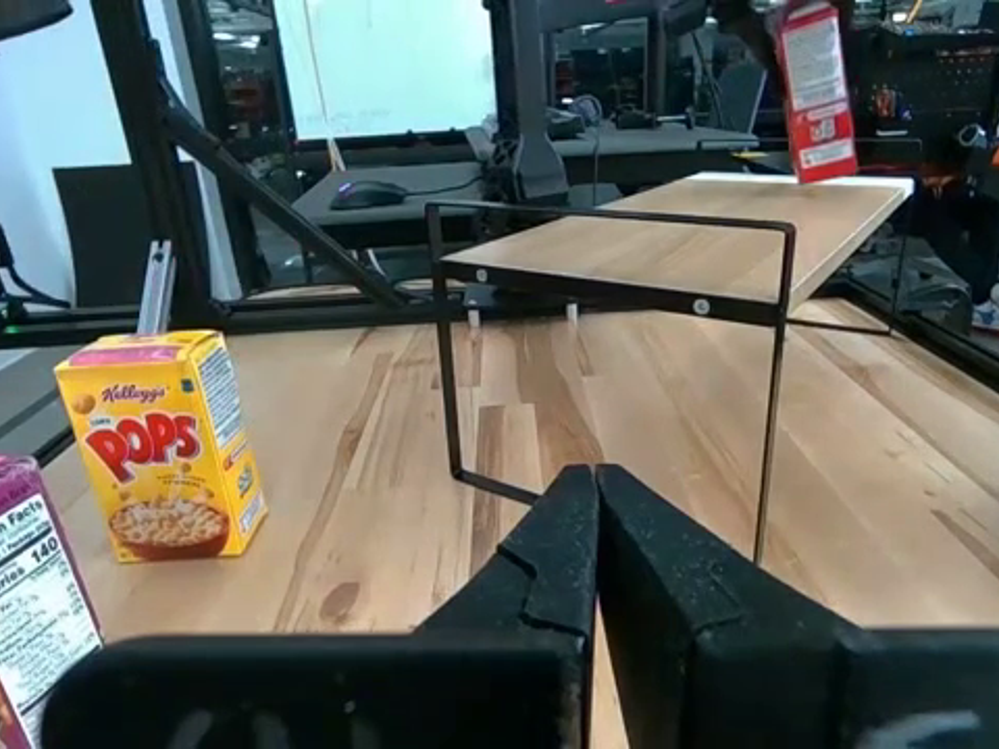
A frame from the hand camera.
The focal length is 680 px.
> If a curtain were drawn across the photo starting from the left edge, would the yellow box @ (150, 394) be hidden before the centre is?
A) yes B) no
A)
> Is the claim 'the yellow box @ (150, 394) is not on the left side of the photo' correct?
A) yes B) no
B)
